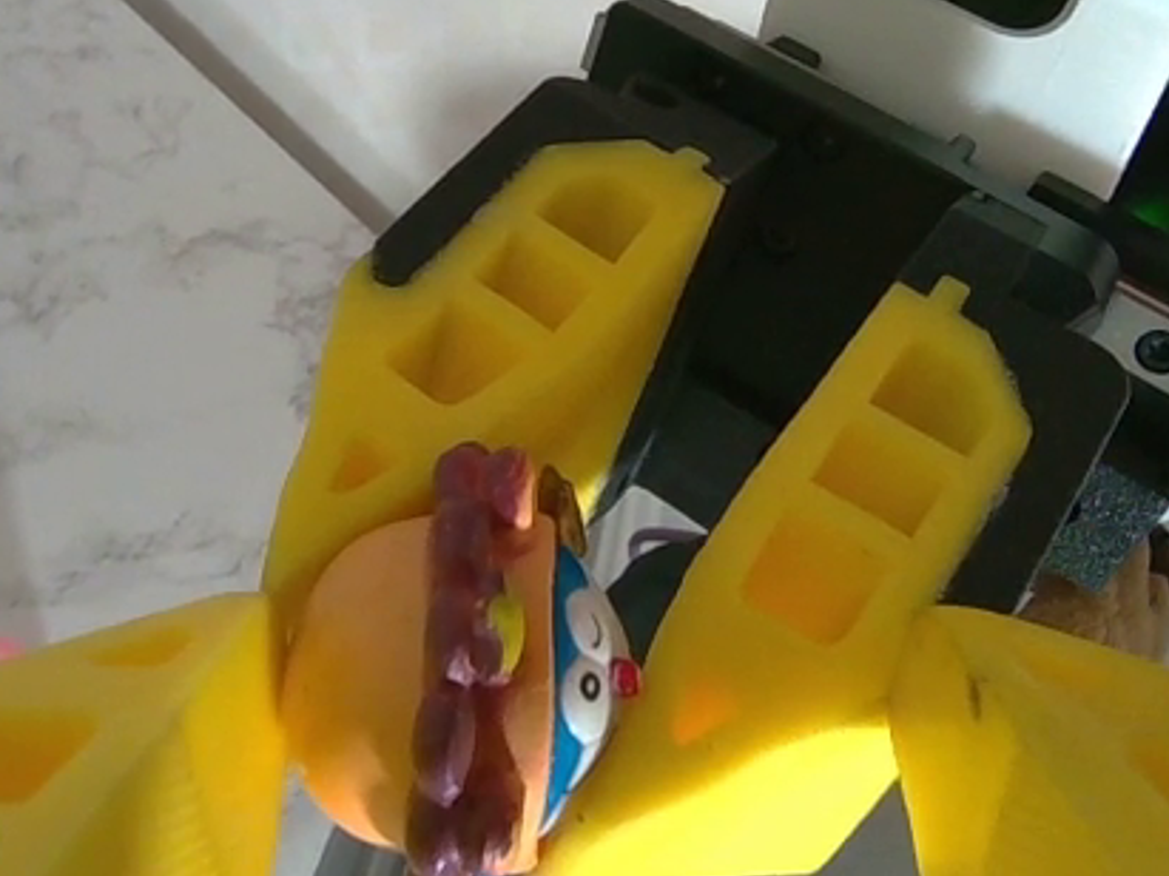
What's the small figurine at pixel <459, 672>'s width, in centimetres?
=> 2.7 cm
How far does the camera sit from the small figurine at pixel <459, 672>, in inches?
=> 3.0 in
